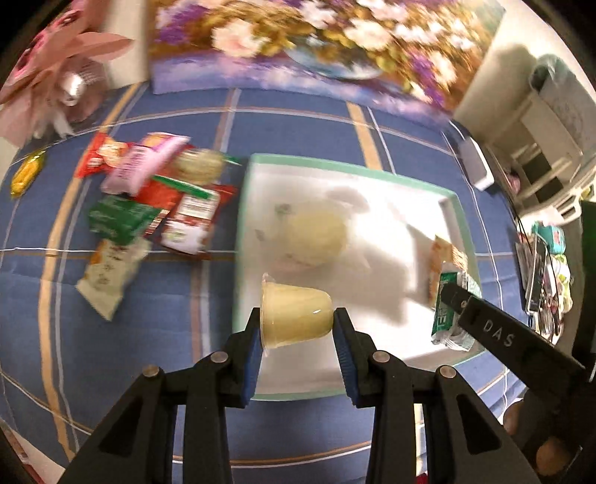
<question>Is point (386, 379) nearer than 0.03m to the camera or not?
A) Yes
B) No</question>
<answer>B</answer>
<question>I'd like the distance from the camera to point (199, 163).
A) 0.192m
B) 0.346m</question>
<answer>A</answer>
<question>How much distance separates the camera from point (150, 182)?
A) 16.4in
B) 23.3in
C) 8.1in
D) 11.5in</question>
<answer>C</answer>
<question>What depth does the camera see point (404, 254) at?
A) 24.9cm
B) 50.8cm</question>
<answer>A</answer>
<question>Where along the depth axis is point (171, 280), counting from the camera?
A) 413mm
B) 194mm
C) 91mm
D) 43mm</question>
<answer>B</answer>
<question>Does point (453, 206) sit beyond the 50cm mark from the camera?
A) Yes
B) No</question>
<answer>B</answer>
